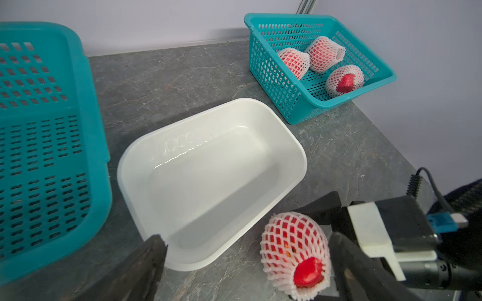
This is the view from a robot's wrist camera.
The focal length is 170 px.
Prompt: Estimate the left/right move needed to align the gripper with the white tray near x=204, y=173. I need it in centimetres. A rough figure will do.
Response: 6 cm to the left

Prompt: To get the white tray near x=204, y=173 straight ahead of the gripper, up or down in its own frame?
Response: down

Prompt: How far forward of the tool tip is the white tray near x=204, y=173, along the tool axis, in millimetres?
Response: approximately 171 mm

